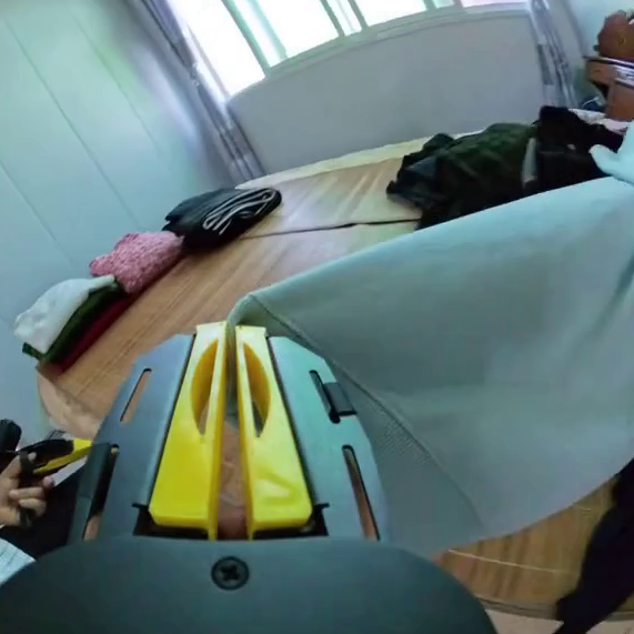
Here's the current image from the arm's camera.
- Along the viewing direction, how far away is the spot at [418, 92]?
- 1.95 m
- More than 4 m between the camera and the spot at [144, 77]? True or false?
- false
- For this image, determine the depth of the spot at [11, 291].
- 1.32 m
